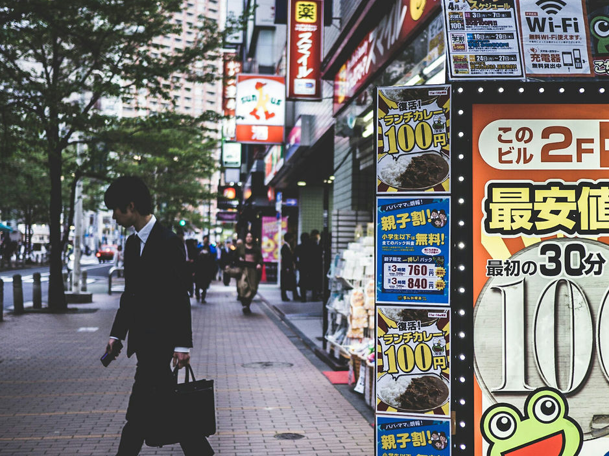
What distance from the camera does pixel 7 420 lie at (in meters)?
6.95

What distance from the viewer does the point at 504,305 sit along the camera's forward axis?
10.1ft

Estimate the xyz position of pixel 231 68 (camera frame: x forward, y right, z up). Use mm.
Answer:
(32798, -3294, 7257)

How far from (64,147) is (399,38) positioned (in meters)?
10.5

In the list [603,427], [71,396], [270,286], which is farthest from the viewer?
[270,286]

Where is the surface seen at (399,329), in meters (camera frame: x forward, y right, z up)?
(3.20, 0.42, -0.45)

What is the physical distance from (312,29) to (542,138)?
10.5 m

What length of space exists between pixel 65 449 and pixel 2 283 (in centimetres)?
1024

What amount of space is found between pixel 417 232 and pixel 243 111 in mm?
15399

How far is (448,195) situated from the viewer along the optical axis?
10.3 feet

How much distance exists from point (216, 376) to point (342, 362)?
1.79m

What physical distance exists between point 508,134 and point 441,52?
3727 millimetres

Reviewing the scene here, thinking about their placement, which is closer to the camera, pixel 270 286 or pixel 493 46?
pixel 493 46

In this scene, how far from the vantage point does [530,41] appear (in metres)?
3.09

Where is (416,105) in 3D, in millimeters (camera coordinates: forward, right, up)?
(3197, 496, 546)

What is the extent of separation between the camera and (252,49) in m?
39.3

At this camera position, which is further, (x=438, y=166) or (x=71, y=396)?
(x=71, y=396)

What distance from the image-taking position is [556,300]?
10.0 ft

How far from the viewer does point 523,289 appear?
307 centimetres

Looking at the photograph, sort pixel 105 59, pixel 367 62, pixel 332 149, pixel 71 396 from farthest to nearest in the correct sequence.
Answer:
pixel 332 149
pixel 105 59
pixel 367 62
pixel 71 396

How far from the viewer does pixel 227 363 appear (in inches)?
413

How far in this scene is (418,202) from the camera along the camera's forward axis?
3176mm

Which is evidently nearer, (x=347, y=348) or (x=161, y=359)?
(x=161, y=359)
